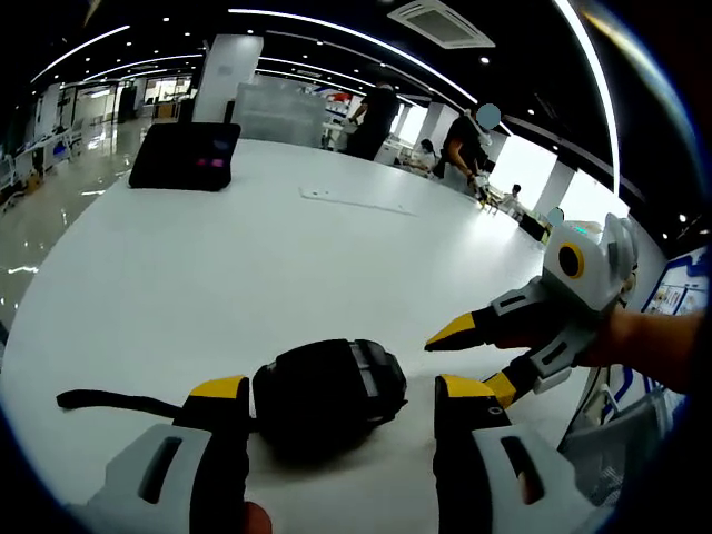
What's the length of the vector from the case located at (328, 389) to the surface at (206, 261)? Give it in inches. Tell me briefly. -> ~8.9 inches
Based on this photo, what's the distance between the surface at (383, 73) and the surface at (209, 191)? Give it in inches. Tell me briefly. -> approx 249.6 inches
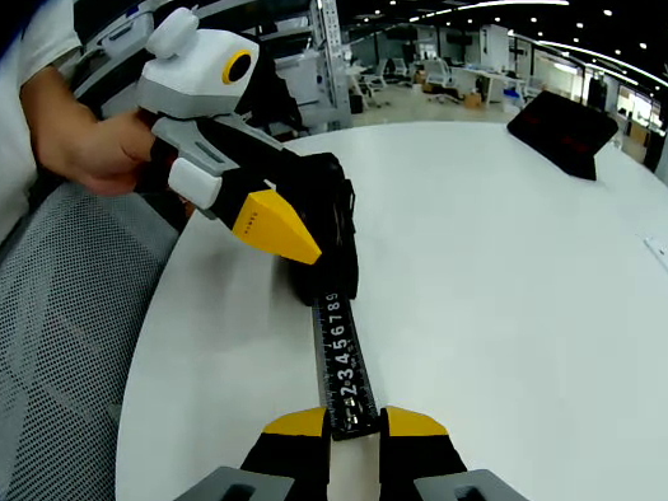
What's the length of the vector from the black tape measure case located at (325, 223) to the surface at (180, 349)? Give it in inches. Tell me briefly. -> ~5.7 inches
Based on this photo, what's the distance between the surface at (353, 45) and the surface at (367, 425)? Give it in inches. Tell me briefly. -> approx 231.8 inches
